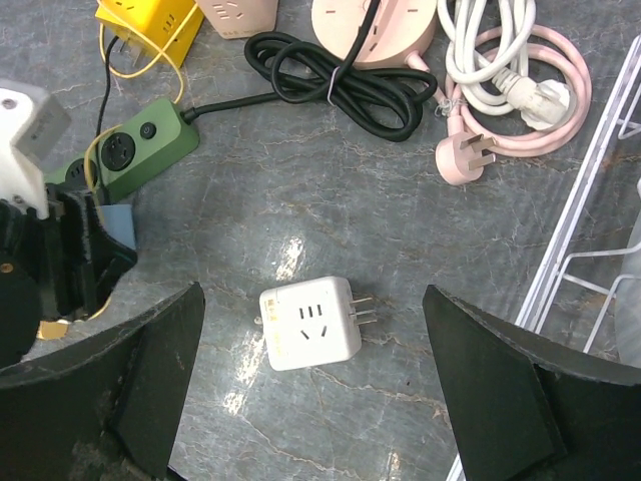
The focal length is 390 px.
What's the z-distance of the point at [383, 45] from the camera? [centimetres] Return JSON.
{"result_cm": 30.4}
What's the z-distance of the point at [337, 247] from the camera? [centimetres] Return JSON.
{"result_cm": 32.3}
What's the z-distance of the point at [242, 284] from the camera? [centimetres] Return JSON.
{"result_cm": 34.1}
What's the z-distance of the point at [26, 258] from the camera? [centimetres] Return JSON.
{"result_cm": 23.2}
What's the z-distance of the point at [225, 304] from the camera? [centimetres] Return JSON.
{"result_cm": 34.3}
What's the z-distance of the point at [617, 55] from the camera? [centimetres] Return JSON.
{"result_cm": 28.7}
